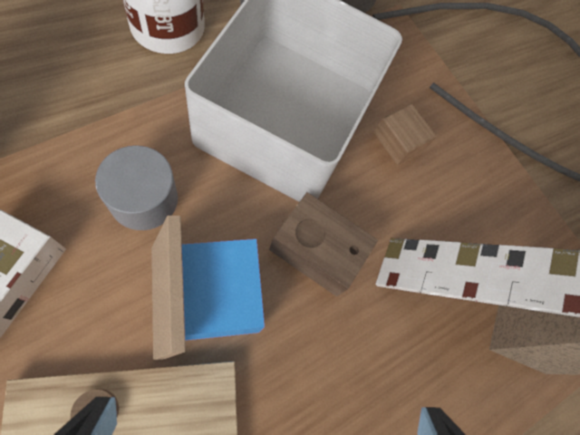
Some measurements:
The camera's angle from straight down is 21 degrees.
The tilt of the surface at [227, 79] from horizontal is 89 degrees.
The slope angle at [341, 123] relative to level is 0 degrees.
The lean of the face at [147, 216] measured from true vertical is 0 degrees.
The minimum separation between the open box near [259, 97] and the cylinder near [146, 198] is 4 cm.
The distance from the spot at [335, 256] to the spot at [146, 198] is 14 cm.
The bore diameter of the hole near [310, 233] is 2 cm.
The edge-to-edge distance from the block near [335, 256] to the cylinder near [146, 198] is 8 cm.
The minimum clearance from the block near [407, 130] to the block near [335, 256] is 9 cm.
